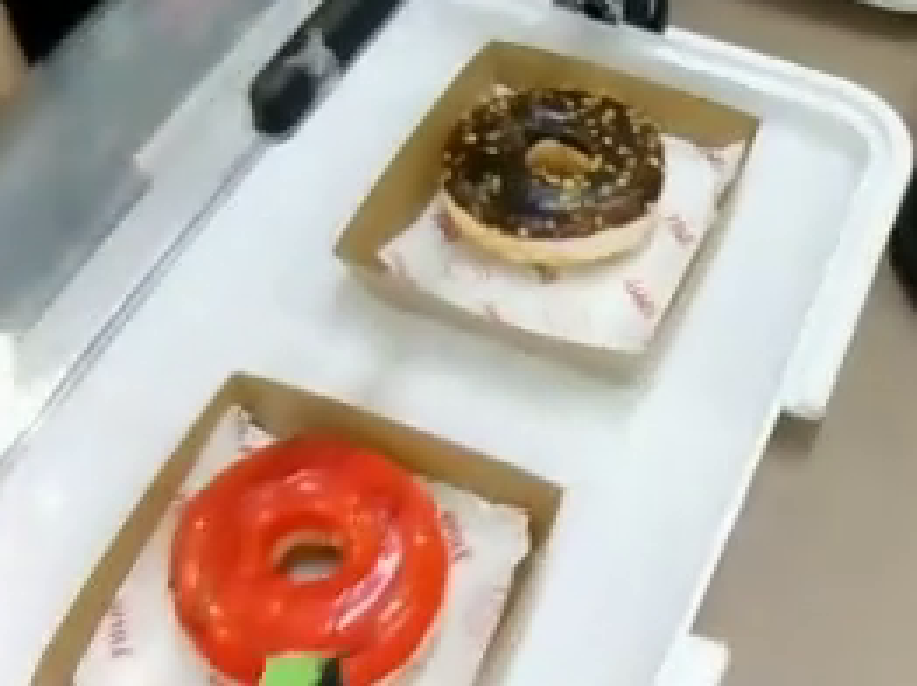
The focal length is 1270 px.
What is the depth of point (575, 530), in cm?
44.9
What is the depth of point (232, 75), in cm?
32.8
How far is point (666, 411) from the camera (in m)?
0.483
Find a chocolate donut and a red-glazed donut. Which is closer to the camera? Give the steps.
Chocolate donut: at (551, 169), depth ≈ 53.1 cm
Red-glazed donut: at (295, 495), depth ≈ 41.6 cm
Depths: 41.6 < 53.1
Answer: red-glazed donut
